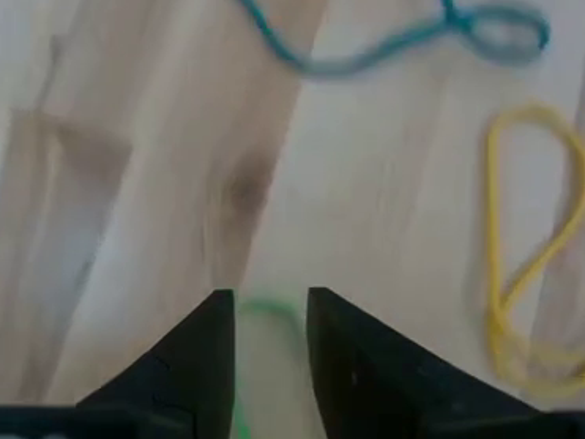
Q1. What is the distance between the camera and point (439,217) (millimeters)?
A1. 163 mm

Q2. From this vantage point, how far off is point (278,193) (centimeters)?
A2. 15.7 cm

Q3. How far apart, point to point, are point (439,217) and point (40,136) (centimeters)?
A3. 12.5 cm

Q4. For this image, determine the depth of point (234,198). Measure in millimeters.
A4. 155 mm

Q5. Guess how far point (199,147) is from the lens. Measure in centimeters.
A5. 15.6 cm

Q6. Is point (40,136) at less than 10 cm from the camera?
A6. no

